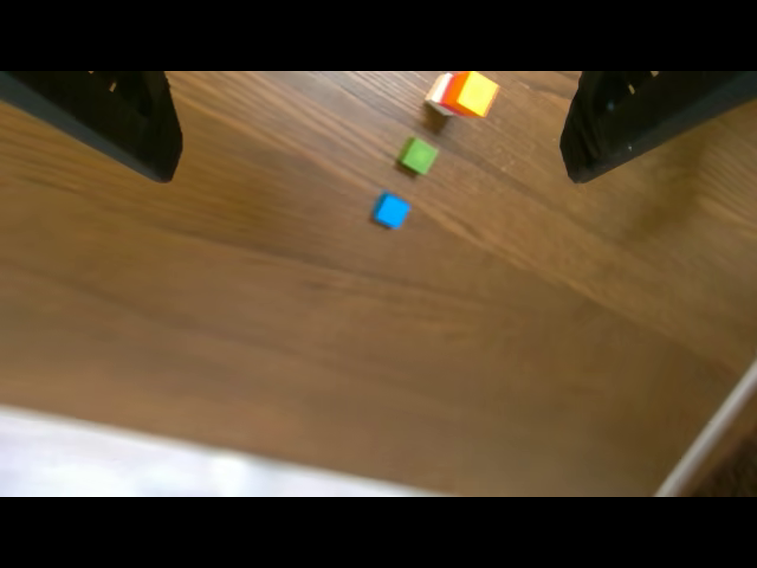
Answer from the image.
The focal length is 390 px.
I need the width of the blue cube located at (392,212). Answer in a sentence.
For the blue cube located at (392,212), the width is 1.4 inches.

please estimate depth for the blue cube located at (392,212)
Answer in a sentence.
In this image, the depth of the blue cube located at (392,212) is roughly 15.2 inches.

